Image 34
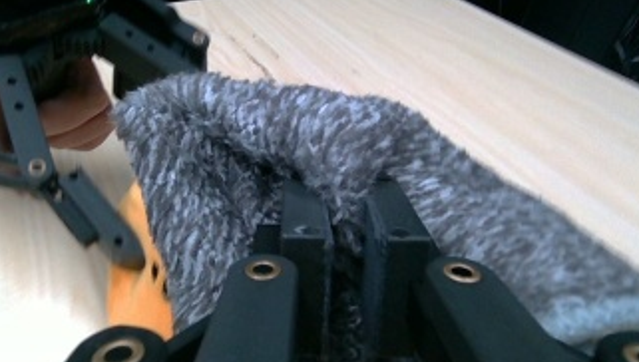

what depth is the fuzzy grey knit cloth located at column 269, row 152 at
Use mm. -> 95 mm
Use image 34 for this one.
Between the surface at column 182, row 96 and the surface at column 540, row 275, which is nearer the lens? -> the surface at column 540, row 275
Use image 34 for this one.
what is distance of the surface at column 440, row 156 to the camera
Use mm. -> 111 mm
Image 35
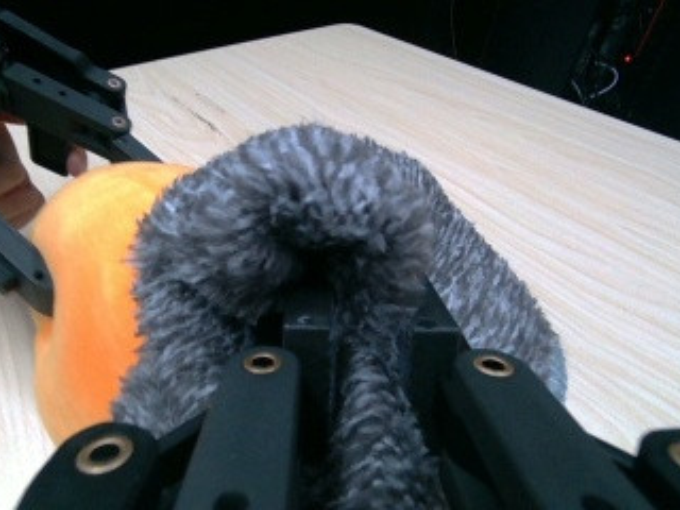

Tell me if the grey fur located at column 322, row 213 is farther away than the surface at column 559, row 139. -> no
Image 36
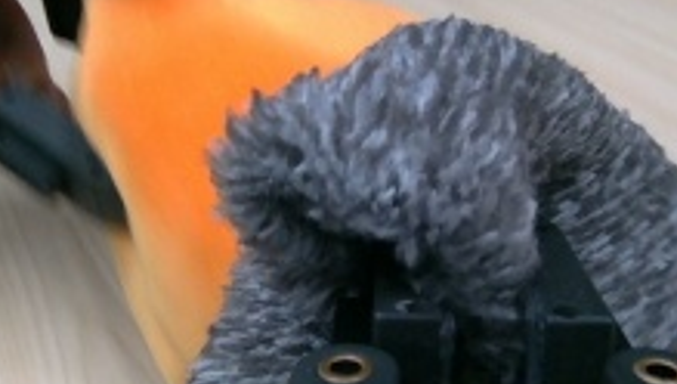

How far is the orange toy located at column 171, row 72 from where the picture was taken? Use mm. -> 145 mm
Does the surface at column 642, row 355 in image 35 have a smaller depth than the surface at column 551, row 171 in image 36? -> no
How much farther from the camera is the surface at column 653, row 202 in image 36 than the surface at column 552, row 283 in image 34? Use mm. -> 29 mm
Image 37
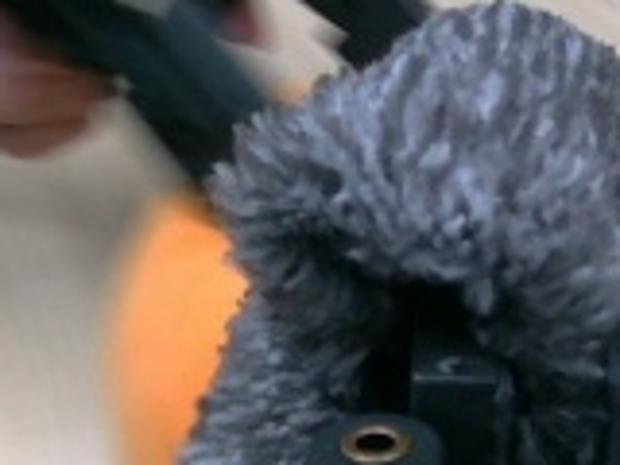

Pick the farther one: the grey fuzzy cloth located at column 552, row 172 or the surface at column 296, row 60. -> the surface at column 296, row 60
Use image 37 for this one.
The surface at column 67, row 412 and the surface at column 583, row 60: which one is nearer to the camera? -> the surface at column 583, row 60
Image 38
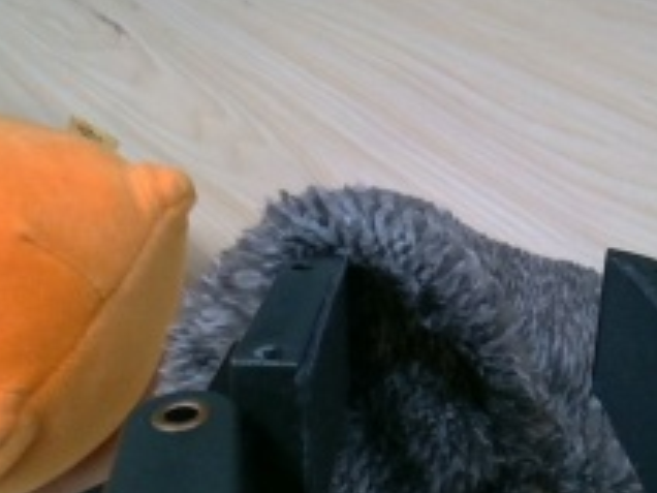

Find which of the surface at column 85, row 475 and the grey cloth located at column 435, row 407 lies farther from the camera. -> the surface at column 85, row 475
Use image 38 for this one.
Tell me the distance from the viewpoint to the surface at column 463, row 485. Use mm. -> 138 mm
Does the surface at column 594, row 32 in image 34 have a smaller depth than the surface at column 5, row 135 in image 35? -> no
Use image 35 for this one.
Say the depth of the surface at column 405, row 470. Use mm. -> 68 mm
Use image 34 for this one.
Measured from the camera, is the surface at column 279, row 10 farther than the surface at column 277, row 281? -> yes
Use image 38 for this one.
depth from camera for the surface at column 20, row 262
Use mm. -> 180 mm
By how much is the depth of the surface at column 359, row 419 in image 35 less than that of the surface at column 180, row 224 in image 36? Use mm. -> 55 mm
